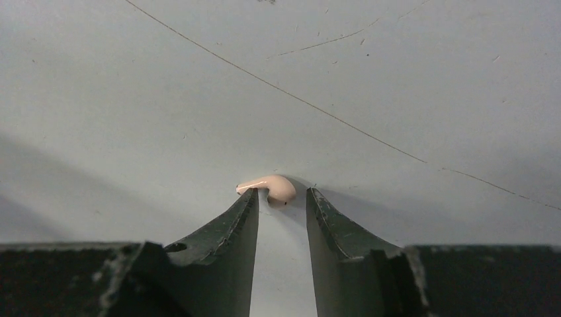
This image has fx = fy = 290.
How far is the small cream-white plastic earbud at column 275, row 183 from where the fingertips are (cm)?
0.6 cm
